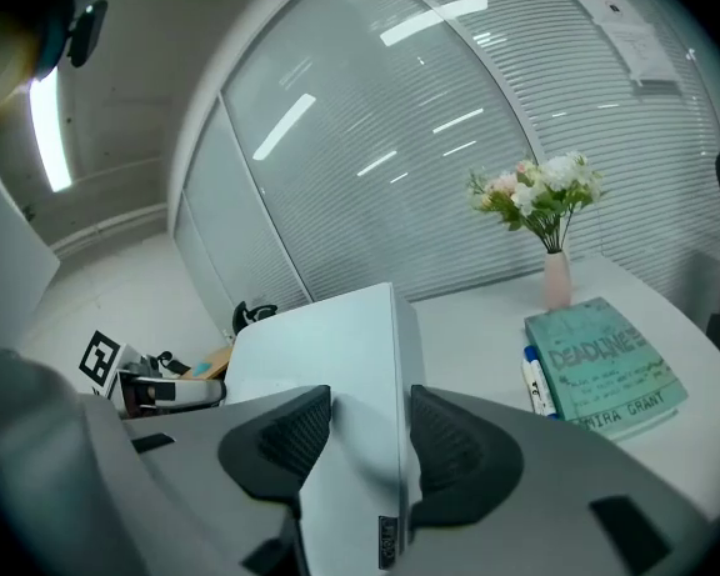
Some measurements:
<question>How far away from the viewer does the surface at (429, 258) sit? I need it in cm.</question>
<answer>68.0cm</answer>
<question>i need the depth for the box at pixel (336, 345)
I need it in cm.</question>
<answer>12.6cm</answer>
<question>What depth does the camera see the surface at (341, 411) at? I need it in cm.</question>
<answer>10.6cm</answer>
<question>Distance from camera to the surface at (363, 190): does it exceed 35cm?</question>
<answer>yes</answer>
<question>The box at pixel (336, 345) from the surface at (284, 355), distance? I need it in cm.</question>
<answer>5.2cm</answer>
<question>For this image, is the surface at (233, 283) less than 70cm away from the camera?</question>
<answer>no</answer>
